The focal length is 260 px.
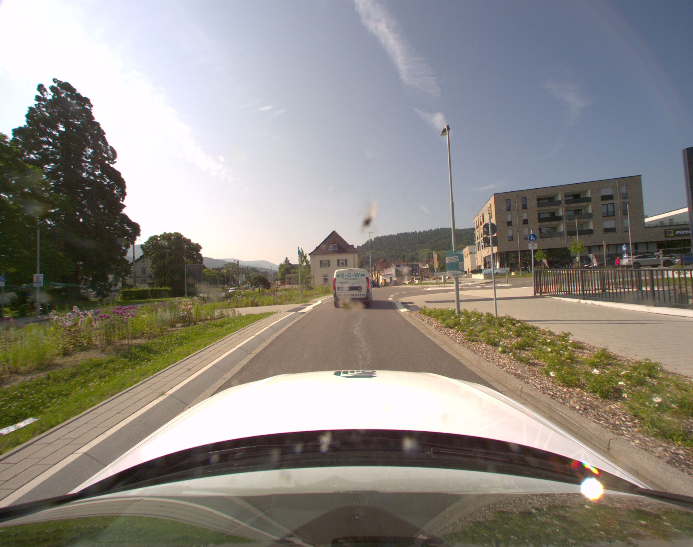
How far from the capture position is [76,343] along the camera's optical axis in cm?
581

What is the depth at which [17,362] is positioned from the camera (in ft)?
14.1

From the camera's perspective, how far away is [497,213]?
176ft

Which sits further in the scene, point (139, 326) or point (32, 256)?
point (32, 256)

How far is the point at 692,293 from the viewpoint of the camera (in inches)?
500

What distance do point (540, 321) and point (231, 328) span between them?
899 cm

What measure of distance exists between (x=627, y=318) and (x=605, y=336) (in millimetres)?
2436

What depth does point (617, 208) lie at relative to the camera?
4803 centimetres

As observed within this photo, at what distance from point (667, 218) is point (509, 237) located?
30.6 m

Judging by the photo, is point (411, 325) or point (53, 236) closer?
point (411, 325)

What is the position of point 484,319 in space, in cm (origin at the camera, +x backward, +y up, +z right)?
(-709, -128, 362)

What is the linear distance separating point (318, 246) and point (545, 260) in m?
46.9

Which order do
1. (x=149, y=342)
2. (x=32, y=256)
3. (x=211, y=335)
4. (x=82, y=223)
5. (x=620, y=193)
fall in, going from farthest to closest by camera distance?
(x=620, y=193)
(x=82, y=223)
(x=32, y=256)
(x=211, y=335)
(x=149, y=342)

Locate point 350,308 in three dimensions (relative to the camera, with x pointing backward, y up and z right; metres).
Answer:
(-11.94, -1.66, -0.04)

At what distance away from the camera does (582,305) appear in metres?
9.47

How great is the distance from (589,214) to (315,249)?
56.2m

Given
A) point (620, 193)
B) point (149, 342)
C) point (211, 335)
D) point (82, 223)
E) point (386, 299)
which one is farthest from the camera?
point (620, 193)

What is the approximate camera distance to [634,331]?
597 cm

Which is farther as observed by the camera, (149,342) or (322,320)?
(322,320)

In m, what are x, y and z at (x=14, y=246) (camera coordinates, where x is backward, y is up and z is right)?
(-23.15, 2.27, -30.11)

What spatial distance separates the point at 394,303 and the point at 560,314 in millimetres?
6822

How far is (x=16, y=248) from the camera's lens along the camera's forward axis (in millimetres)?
20901

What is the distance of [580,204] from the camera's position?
165ft
